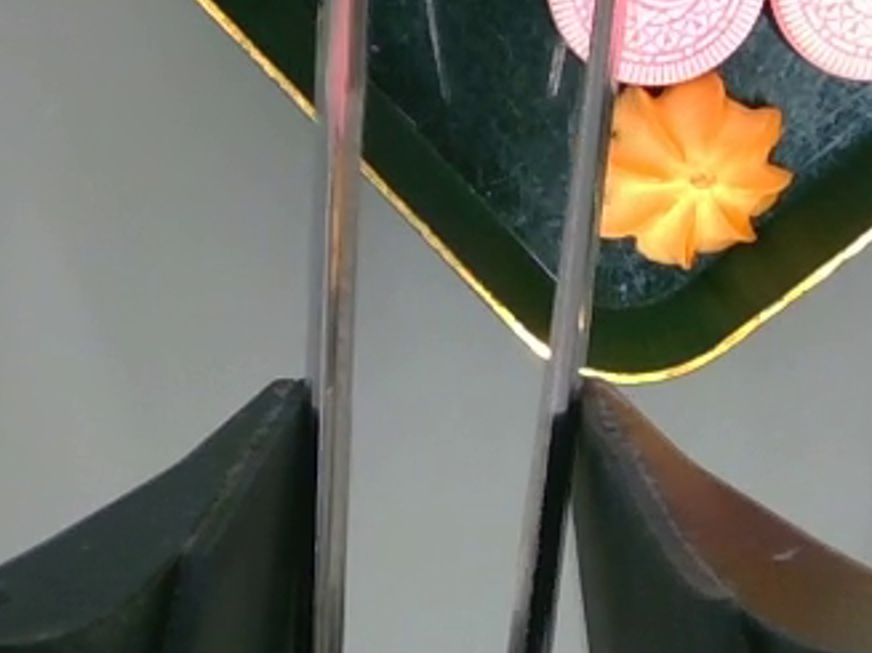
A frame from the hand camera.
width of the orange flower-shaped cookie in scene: 4.0 cm.
